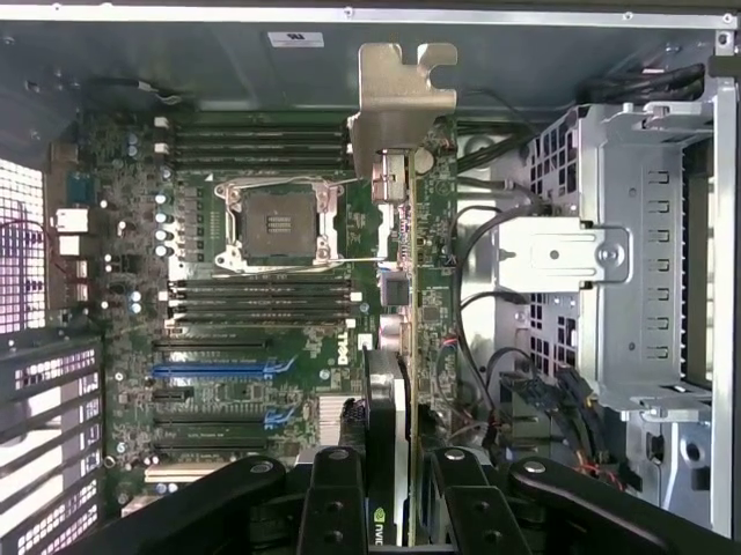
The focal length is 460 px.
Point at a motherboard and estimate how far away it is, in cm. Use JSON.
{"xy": [252, 266], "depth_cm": 36.4}
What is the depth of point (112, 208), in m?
0.362
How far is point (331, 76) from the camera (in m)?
0.303
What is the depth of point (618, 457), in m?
0.294
